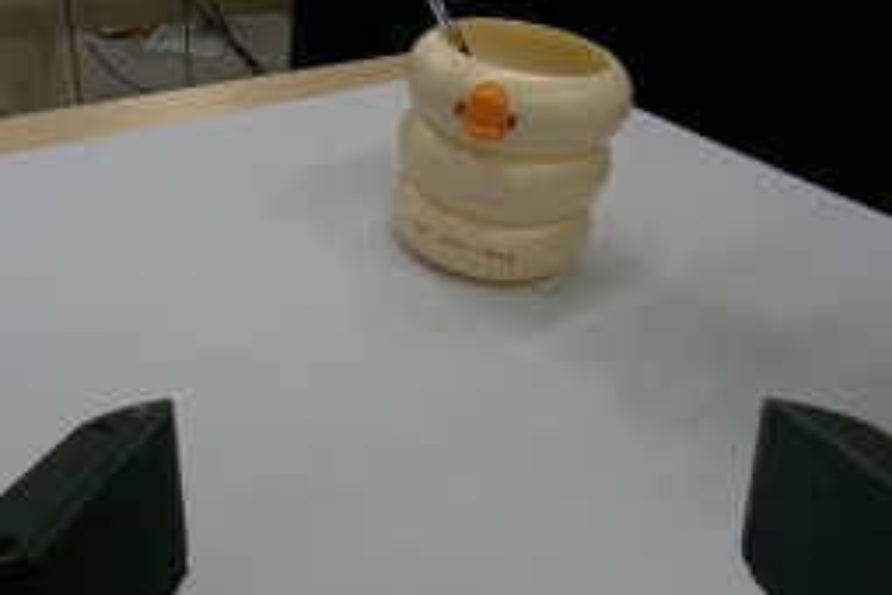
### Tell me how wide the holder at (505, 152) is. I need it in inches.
3.8 in

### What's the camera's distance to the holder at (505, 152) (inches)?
12.6 in

